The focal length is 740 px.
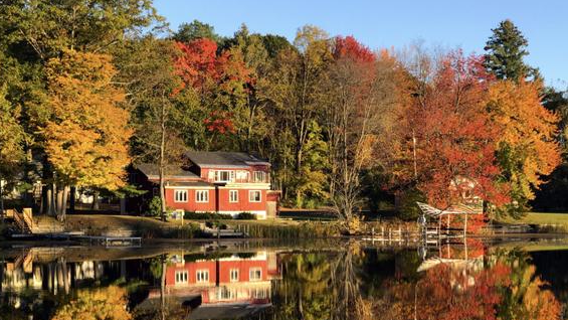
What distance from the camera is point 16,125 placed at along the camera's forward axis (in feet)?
173

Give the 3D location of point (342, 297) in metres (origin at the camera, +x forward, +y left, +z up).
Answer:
(29.31, -2.29, -5.39)

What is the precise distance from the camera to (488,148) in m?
64.6

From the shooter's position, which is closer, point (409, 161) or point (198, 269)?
point (198, 269)

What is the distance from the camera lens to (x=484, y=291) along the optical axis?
31325 mm

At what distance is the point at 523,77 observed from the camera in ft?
250

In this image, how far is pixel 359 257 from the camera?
45.1 meters

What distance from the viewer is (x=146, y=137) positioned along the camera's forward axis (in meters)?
66.9

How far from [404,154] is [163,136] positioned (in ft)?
69.3

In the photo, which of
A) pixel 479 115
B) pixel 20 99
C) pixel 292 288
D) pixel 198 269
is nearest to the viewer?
pixel 292 288

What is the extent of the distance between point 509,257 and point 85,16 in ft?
119

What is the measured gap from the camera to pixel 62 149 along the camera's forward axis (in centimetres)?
5457

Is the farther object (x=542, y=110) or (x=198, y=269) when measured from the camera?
(x=542, y=110)

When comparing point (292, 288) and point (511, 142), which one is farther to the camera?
point (511, 142)

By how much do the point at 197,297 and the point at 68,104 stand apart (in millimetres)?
30025

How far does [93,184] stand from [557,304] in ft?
123

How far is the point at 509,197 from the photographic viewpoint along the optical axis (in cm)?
6624

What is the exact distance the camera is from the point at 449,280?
1353 inches

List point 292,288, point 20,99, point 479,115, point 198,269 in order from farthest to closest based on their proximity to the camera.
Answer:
1. point 479,115
2. point 20,99
3. point 198,269
4. point 292,288

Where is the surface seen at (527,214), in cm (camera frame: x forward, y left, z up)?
(7864, -2551, -575)

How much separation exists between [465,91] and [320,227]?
2013 centimetres

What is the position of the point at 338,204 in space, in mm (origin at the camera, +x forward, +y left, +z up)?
(68907, -5014, -4136)

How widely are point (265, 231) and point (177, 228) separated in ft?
23.1
